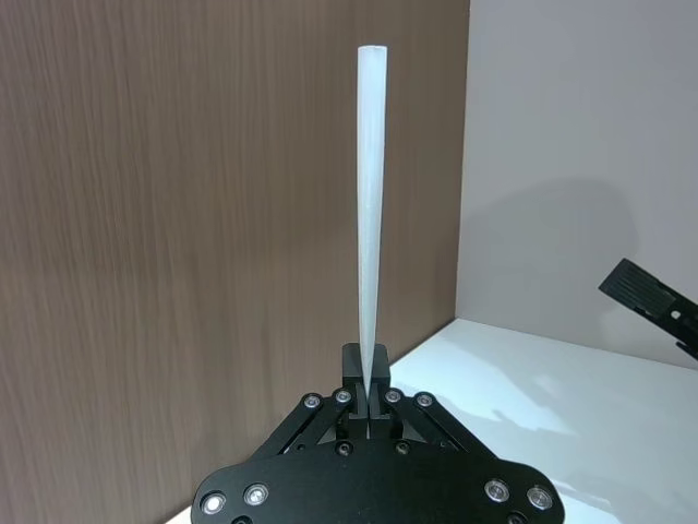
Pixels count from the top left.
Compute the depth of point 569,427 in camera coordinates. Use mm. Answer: 474
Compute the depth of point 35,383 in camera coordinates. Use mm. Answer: 254
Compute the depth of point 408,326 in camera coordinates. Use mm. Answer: 649
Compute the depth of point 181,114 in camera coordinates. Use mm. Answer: 297
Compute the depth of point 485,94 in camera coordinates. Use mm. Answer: 668
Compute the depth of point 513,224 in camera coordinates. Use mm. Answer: 692
